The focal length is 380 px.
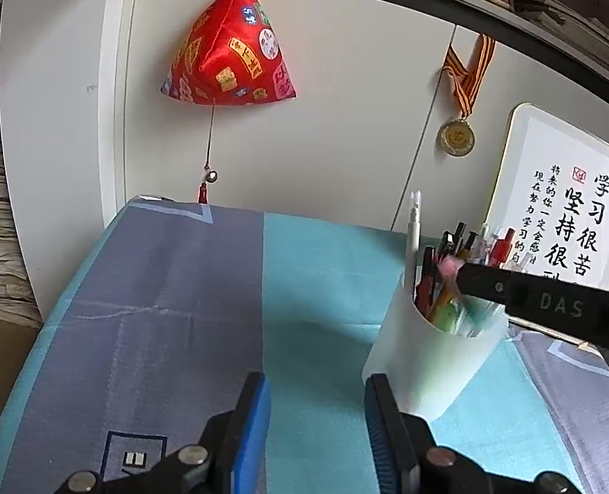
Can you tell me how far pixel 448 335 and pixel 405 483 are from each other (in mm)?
136

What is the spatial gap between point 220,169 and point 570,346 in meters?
0.60

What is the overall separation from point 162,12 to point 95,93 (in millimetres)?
166

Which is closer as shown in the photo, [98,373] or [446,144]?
[98,373]

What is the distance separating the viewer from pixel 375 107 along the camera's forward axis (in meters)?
0.59

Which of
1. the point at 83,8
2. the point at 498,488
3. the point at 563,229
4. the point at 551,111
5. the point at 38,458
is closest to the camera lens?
the point at 498,488

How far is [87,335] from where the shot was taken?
9.87 inches

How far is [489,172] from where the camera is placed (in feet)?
2.14

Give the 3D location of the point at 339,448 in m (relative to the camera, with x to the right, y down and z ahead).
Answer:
(0.022, 0.129, 0.217)

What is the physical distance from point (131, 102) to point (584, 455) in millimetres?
774

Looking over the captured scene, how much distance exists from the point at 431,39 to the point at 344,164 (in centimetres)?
27.0

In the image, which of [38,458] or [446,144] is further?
[446,144]

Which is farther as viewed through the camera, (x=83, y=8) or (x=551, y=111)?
(x=551, y=111)

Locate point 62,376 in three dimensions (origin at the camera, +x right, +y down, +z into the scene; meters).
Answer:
(-0.172, 0.085, 0.214)

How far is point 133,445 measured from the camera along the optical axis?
0.621 ft

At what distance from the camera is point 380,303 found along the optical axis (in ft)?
1.16

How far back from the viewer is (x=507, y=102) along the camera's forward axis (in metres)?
0.58

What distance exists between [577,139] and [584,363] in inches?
10.15

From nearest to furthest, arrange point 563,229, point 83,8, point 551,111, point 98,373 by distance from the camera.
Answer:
point 98,373 < point 563,229 < point 83,8 < point 551,111

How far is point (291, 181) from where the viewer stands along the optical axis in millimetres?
662

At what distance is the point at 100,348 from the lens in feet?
0.80

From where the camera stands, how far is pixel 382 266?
1.344 feet

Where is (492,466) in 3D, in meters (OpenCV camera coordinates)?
(0.136, 0.157, 0.214)
